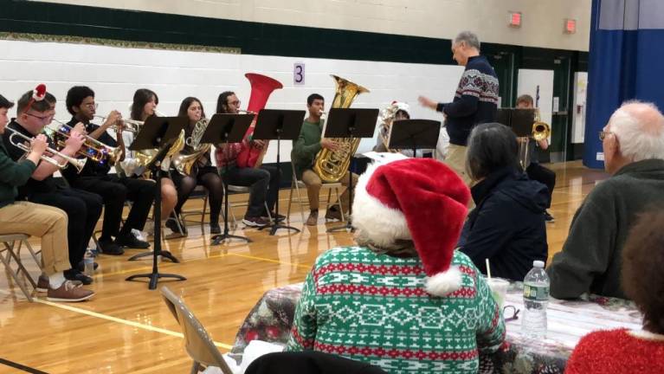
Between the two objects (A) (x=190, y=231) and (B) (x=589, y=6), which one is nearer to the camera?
(A) (x=190, y=231)

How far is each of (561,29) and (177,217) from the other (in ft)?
31.6

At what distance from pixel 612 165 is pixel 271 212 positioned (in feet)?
18.9

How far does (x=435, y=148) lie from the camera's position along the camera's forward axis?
8.74 meters

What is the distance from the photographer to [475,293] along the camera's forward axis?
88.0 inches

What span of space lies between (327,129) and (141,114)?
1.60 meters

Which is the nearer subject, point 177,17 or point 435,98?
point 177,17

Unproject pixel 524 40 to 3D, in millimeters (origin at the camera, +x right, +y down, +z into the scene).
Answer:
(3140, -2397, 14289)

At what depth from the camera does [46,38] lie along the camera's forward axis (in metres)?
8.13

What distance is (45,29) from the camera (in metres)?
8.12

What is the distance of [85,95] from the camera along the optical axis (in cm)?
654

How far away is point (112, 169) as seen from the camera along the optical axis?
27.8 ft

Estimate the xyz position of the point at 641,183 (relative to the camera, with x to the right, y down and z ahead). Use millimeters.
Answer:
(1036, -10, 2932)

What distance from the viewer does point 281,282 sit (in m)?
5.96

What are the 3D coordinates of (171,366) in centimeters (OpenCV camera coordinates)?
(-76, 86, 416)

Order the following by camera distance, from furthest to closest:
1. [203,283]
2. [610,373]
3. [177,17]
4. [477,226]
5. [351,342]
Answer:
[177,17]
[203,283]
[477,226]
[351,342]
[610,373]

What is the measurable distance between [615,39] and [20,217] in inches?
137

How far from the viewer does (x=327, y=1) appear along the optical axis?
10805 millimetres

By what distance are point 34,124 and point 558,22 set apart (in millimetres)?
11324

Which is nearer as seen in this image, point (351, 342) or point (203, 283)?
point (351, 342)

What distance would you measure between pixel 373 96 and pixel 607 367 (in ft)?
32.7

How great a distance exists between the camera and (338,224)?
850cm

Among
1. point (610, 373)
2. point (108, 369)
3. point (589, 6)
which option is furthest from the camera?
point (589, 6)
